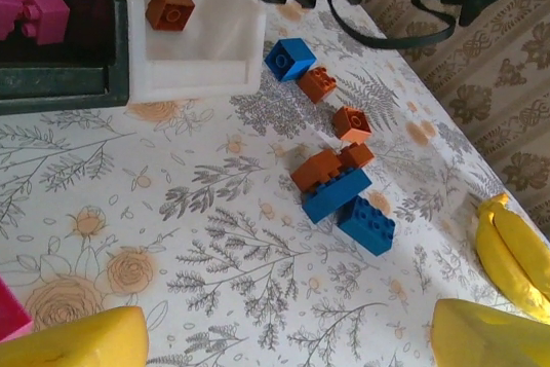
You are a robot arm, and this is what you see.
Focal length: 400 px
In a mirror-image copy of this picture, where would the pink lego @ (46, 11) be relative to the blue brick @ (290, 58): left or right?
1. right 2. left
1.
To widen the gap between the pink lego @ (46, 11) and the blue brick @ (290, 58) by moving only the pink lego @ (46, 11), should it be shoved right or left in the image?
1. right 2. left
2.
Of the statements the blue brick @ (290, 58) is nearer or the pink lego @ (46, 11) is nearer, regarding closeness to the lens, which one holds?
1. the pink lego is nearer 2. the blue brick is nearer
1.
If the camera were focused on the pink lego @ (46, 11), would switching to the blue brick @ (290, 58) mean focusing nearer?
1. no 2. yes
1.
